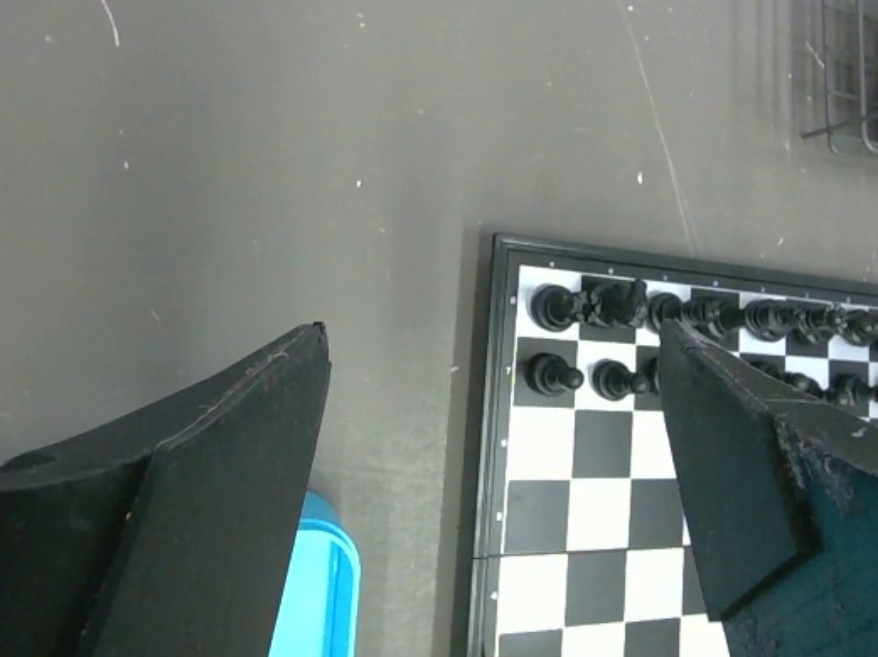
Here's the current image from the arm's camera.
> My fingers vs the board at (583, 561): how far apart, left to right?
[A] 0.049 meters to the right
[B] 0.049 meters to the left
[A] 0.049 meters to the right
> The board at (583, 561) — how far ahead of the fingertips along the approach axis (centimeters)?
1.4 centimeters
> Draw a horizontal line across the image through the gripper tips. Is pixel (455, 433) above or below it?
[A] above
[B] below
[B] below
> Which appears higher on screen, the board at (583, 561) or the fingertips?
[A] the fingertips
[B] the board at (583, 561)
[A] the fingertips
